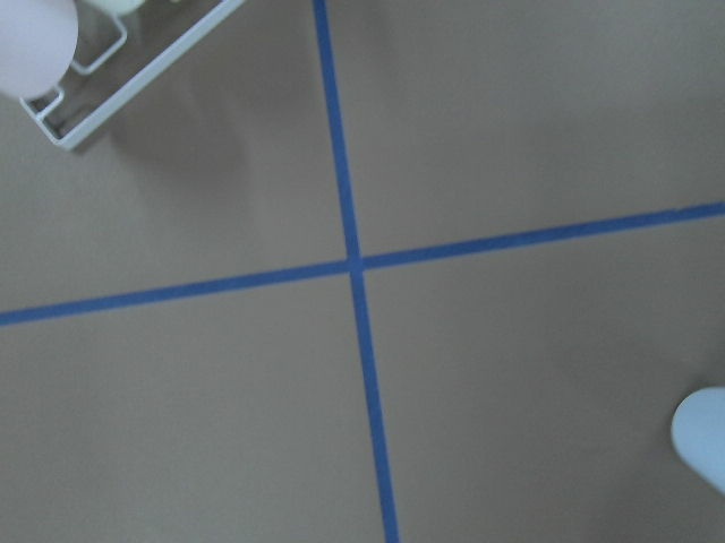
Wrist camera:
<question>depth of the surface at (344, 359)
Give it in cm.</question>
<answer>The surface at (344, 359) is at a depth of 38.4 centimeters.</answer>
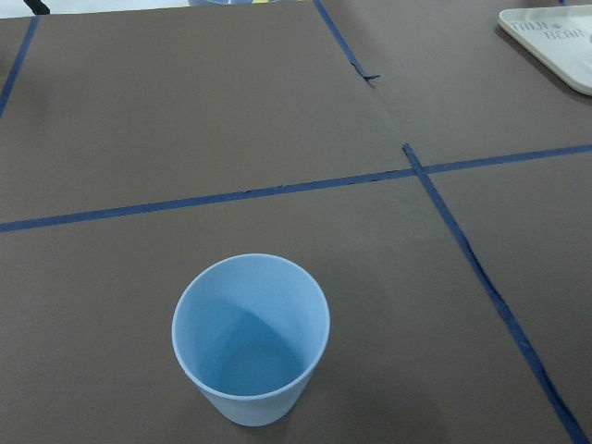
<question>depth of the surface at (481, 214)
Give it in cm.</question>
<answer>The surface at (481, 214) is at a depth of 37.7 centimeters.</answer>
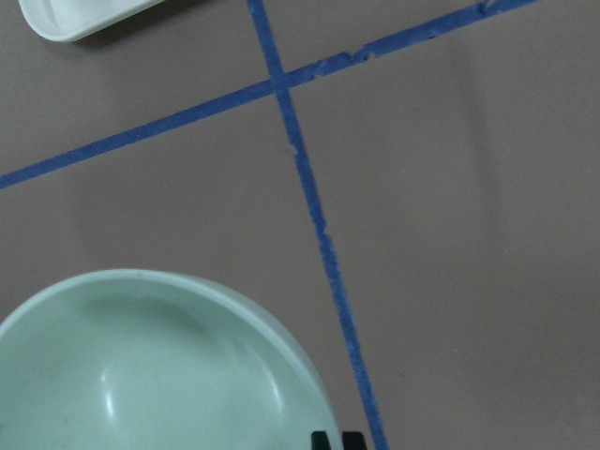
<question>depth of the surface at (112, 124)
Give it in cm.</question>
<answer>The surface at (112, 124) is at a depth of 32.4 centimeters.</answer>
